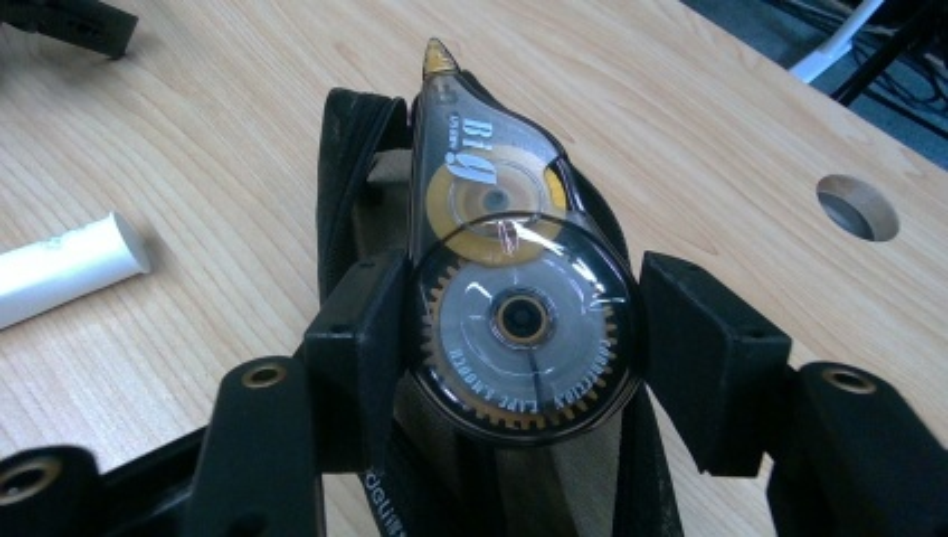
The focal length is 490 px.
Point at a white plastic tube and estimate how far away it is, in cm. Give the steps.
Pixel: (63, 267)
Opposite edges: (53, 239), (76, 297)
Apparent size = √((76 − 53)² + (297 − 239)²) = 62 px
Actual size ≈ 2.3 cm
Distance from the camera = focal length × actual size / apparent size = 490 × 2.3 / 62 = 18.2 cm
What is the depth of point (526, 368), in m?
0.088
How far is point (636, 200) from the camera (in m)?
0.263
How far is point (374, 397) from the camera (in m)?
0.075
